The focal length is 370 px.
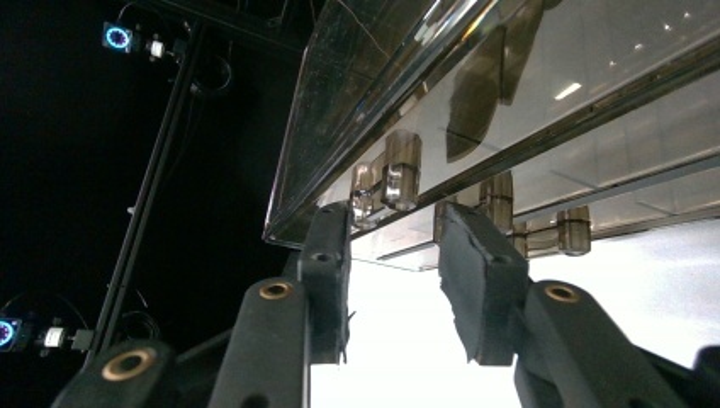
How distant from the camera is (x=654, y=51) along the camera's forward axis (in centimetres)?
6.0

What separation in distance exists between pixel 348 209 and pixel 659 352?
105 mm

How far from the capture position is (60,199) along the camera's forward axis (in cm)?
94.9

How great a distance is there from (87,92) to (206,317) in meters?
0.71

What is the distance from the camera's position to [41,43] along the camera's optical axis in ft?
3.30

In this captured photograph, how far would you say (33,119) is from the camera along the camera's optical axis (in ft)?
3.16

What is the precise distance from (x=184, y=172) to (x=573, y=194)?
1147mm

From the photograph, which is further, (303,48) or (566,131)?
(303,48)

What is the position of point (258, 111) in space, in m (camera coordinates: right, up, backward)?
(-0.335, 0.308, -1.228)

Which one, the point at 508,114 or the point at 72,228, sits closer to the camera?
the point at 508,114

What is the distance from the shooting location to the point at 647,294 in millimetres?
118

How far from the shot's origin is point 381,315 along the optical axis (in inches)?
11.46

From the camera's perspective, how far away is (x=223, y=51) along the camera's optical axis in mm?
1216

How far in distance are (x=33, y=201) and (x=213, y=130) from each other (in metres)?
0.49

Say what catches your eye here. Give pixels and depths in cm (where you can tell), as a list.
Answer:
- dark stand (143, 186): 99.0 cm
- clear drawer handle (391, 179)

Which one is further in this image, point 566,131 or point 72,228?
point 72,228

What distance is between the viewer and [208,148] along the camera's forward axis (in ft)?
3.71

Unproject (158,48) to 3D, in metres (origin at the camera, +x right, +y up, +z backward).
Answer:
(-0.614, 0.475, -1.121)
